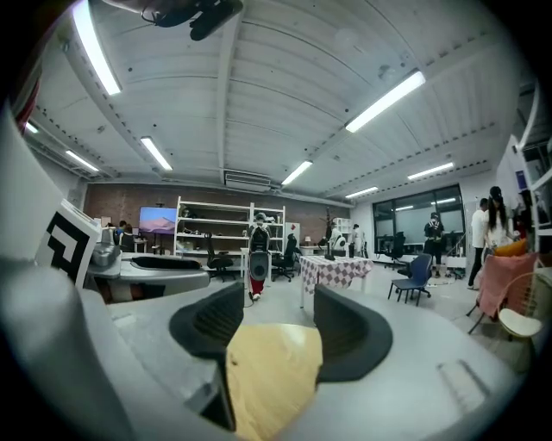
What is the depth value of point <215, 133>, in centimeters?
Approximately 194.4 centimeters.
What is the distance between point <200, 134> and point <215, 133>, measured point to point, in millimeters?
Estimated: 302 millimeters.
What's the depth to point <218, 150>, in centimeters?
221.0 centimeters.
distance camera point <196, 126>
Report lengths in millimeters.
1710 millimeters from the camera.
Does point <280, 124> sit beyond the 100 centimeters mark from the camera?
Yes.
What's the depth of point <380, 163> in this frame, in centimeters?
The camera is 261.2 centimeters from point <380, 163>.
